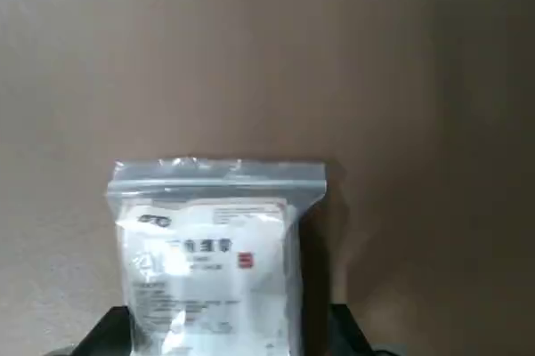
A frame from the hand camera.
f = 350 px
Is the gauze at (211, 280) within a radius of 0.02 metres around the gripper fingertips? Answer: No
